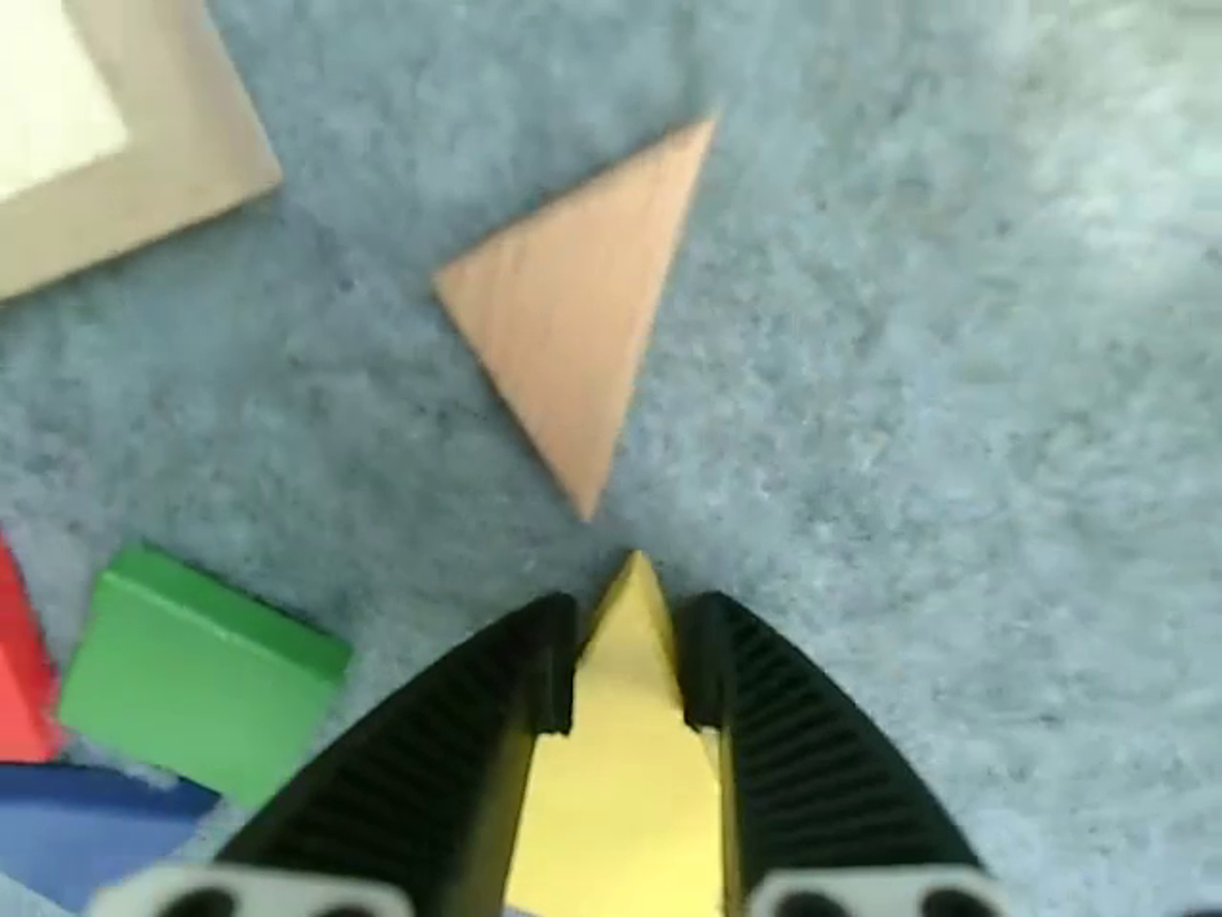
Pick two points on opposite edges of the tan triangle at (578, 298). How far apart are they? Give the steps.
Physical size ≈ 2.2 cm
Opposite edges: (455, 260), (652, 321)
Size in pixels = sqrt((652 - 455)^2 + (321 - 260)^2) = 206 px
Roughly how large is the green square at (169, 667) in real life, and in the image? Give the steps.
Physical size ≈ 3.5 cm
Opposite edges: (86, 627), (311, 736)
Size in pixels = sqrt((311 - 86)^2 + (736 - 627)^2) = 250 px
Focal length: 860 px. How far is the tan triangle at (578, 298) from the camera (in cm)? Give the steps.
Depth = focal length * physical size / size in pixels = 860 * 2.2 / 206 = 9.2 cm
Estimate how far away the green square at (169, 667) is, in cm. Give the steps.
Depth = focal length * physical size / size in pixels = 860 * 3.5 / 250 = 12.0 cm
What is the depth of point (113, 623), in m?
0.12
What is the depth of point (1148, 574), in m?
0.11
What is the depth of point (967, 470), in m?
0.10
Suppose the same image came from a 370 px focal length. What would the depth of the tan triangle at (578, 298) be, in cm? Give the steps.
Depth = focal length * physical size / size in pixels = 370 * 2.2 / 206 = 4.0 cm
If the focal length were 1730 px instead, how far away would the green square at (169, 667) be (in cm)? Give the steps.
Depth = focal length * physical size / size in pixels = 1730 * 3.5 / 250 = 24.2 cm
